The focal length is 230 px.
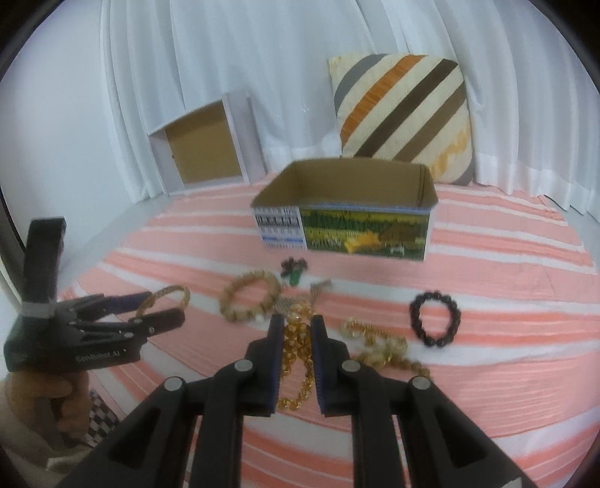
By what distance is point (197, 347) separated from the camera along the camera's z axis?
10.16 inches

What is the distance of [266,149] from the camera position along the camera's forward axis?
735 millimetres

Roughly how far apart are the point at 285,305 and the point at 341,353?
0.200 meters

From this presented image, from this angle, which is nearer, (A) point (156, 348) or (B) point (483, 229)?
(A) point (156, 348)

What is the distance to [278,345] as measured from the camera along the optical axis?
0.089m

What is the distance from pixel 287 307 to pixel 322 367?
8.09 inches

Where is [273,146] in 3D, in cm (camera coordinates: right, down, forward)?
(-7.4, -38.4, 71.9)

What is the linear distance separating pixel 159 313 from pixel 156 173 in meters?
1.035

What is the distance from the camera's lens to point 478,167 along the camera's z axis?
0.450 meters

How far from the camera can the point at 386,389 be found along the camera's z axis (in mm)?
63

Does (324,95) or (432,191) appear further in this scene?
(324,95)

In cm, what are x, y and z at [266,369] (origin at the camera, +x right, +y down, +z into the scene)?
(-1.0, 3.9, 7.5)

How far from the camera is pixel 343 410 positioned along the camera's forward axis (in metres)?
0.061

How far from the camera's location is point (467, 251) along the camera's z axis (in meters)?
0.302

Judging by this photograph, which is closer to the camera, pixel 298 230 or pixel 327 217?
pixel 327 217

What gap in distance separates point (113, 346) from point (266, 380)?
11.8 centimetres

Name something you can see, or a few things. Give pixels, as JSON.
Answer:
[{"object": "black bead bracelet", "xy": [414, 311]}, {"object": "amber bead strand", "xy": [296, 345]}]

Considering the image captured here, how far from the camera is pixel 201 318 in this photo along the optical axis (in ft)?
0.982
